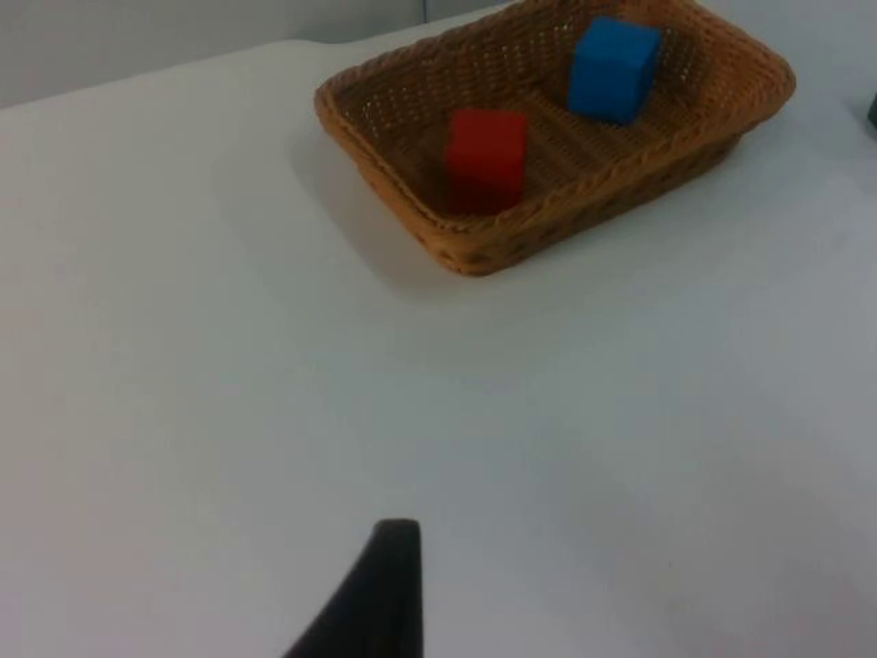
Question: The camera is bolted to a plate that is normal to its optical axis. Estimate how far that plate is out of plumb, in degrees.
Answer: 49

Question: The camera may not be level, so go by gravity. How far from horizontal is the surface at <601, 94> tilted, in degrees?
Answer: 87

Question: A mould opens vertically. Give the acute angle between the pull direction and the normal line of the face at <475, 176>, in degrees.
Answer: 89

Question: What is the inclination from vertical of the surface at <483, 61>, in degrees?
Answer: 17

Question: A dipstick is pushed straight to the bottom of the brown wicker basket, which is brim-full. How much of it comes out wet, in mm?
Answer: 54

